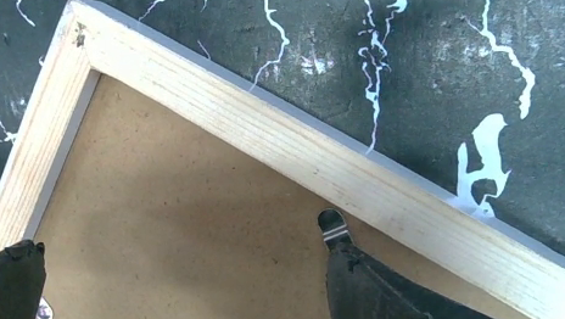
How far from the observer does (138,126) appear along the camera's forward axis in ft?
0.529

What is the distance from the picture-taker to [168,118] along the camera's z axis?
16.0cm

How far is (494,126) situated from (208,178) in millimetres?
82

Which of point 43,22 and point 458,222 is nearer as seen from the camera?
point 458,222

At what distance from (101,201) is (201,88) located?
53mm

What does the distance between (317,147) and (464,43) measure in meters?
0.049

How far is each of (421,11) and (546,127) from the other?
4.6 cm

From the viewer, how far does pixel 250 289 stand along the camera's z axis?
0.165 m

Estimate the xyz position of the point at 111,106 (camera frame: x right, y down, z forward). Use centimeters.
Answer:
(-5.4, -1.7, 16.1)

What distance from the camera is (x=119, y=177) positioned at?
0.542ft

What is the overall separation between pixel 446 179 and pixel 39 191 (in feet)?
0.413

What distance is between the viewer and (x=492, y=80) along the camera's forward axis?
15.3cm

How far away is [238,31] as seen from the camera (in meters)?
0.161

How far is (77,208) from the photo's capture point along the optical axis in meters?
0.169

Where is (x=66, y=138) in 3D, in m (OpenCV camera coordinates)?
(-0.069, -0.007, 0.161)

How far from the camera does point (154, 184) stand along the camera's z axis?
0.164 m

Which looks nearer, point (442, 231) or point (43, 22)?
point (442, 231)

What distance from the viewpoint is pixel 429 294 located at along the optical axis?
4.15 inches

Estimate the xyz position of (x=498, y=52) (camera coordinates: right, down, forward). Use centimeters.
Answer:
(5.7, -2.8, 15.2)

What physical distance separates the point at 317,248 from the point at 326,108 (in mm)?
42
